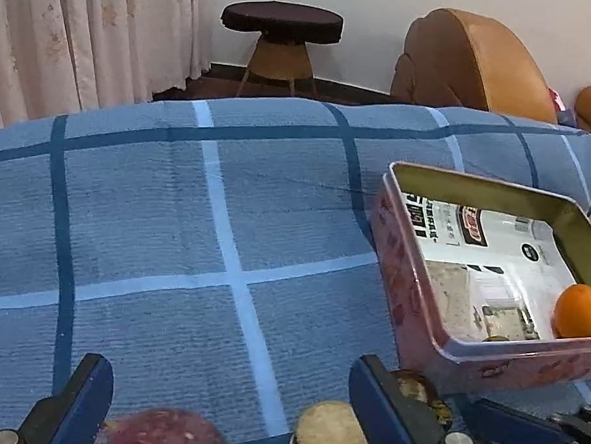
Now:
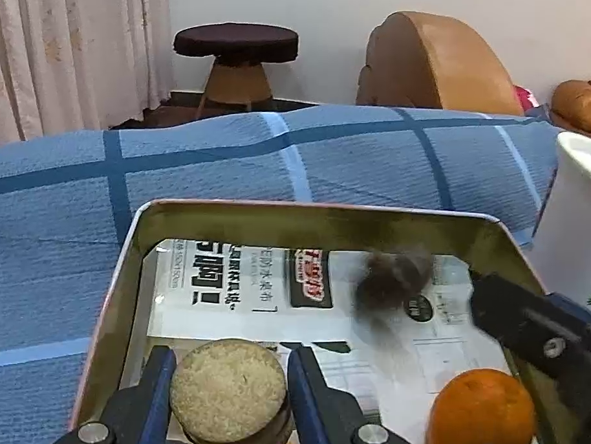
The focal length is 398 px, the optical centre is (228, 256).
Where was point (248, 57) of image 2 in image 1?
[293, 36]
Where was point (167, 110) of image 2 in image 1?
[206, 81]
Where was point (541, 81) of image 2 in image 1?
[566, 84]
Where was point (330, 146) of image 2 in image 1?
[473, 139]
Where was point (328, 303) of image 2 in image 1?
[484, 243]
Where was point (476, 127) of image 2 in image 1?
[550, 135]
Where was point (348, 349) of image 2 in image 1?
[502, 271]
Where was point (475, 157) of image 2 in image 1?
[551, 157]
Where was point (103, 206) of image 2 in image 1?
[340, 161]
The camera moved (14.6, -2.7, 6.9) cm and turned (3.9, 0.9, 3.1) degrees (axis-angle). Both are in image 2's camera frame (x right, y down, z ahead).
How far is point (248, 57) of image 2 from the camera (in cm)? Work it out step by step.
Same point in image 1: (293, 36)
Lens distortion: too large to triangulate
Estimated depth ~ 174.5 cm
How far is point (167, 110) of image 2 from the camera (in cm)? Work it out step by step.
Same point in image 1: (206, 81)
Lens distortion: too large to triangulate
Estimated depth ~ 227.0 cm
